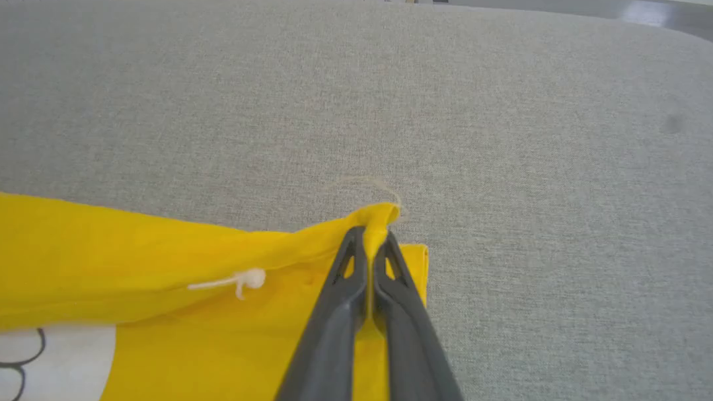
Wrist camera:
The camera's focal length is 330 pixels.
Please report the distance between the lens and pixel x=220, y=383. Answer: ~13.3 cm
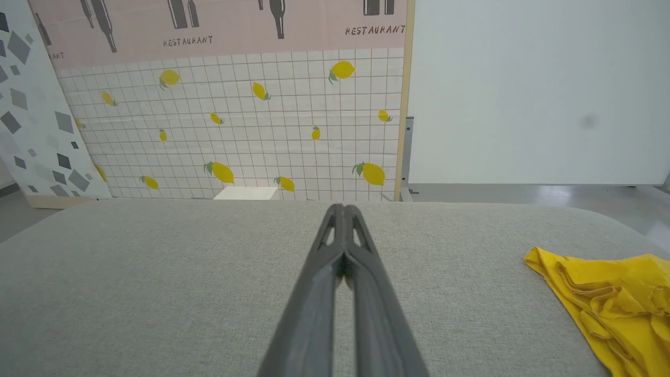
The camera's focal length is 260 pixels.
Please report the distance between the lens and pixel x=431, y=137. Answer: ~105.5 cm
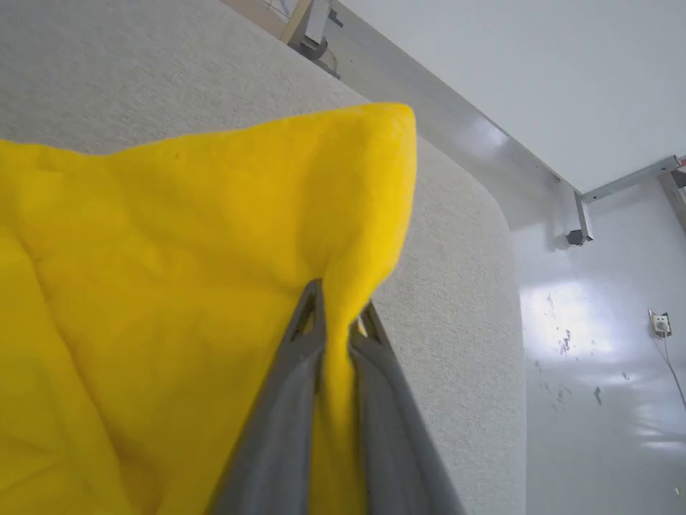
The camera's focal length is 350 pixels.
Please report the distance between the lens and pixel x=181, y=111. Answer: ~21.5 cm
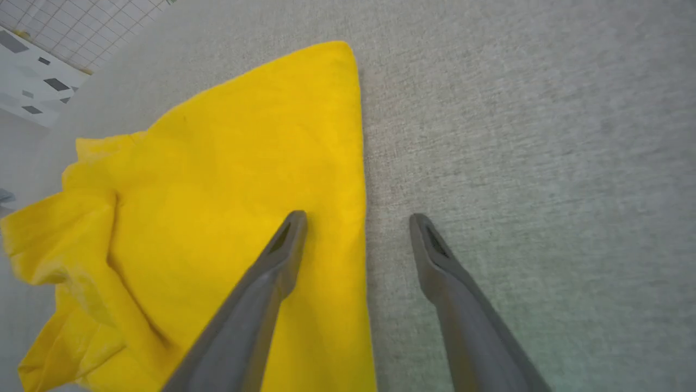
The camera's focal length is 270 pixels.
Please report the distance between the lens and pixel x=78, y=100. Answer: ~33.6 cm
